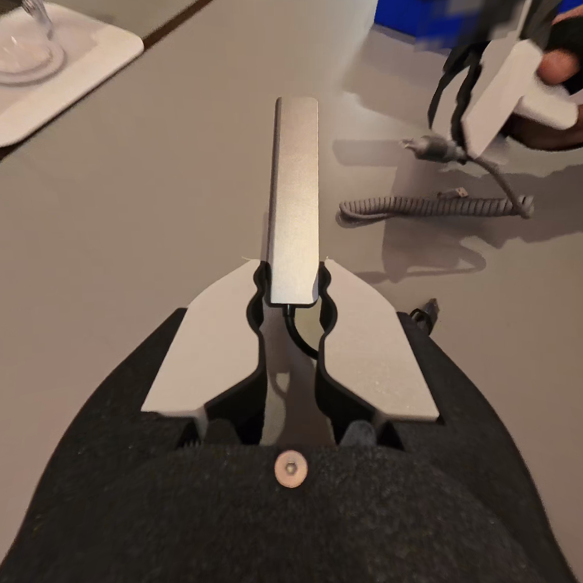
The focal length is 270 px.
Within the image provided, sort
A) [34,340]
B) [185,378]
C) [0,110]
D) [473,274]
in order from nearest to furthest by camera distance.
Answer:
[185,378] < [34,340] < [473,274] < [0,110]

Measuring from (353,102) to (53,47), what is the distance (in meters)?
0.347

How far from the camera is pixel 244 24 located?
36.7 centimetres

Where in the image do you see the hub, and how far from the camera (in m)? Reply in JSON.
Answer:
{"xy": [294, 199], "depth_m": 0.151}

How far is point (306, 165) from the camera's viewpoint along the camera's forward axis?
15.7cm

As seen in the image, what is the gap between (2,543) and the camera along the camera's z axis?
0.489 feet

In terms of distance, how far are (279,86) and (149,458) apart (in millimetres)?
387

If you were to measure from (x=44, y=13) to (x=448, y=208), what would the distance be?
0.501 meters

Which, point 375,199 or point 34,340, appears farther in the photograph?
point 375,199

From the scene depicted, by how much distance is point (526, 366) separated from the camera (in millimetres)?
210

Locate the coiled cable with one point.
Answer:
[435, 205]

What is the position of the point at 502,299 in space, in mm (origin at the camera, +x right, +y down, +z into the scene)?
(184, 6, 232)

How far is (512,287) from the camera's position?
23.7 centimetres

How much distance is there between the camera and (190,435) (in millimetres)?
63

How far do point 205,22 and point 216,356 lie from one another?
19.24 inches

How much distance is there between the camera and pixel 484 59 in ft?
0.520

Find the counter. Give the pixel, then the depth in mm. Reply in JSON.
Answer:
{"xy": [147, 240], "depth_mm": 226}

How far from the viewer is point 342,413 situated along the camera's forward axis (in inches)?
2.83

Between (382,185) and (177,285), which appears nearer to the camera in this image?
(177,285)

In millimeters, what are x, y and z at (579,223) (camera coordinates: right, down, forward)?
(299, -71, 274)

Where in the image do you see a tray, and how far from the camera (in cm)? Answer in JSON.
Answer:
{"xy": [59, 77], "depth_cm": 28.8}
